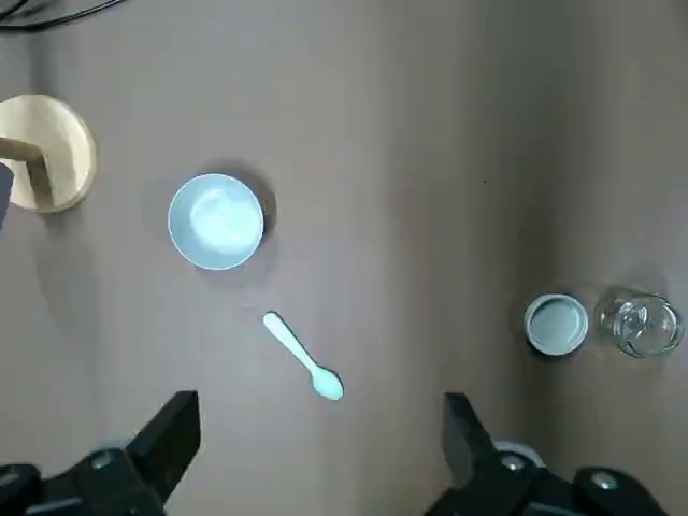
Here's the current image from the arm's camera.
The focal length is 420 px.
Question: What depth would a depth sensor at the camera report for the spoon at pixel <303, 358>?
Answer: ~58.8 cm

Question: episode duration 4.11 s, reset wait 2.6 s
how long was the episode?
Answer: 4.11 s

Question: How far do the fingertips need to slide left or right to match up with the spoon at pixel <303, 358>?
Answer: 5.8 cm left

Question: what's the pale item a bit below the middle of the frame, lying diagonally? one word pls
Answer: Spoon

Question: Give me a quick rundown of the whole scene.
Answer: A few kitchen-type items are spread out on a plain grey-brown surface, including a light blue bowl and a clear glass container on the right. A light wooden object sits at the left edge and a black cable shows in the top left corner. Two black gripper parts poke in from the bottom.

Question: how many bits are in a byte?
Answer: 8 bits

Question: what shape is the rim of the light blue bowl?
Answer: The rim is round.

